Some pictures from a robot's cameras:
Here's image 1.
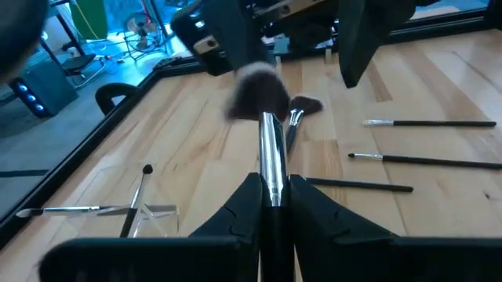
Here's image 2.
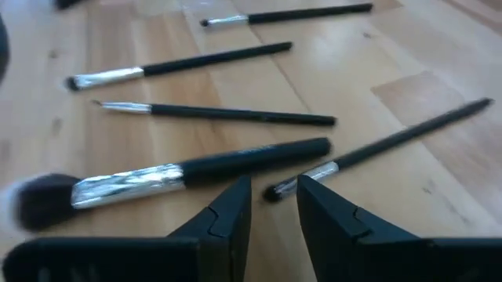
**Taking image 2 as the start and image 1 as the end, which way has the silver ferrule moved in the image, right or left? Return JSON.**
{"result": "right"}

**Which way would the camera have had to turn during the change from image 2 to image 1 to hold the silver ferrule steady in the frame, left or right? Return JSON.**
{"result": "right"}

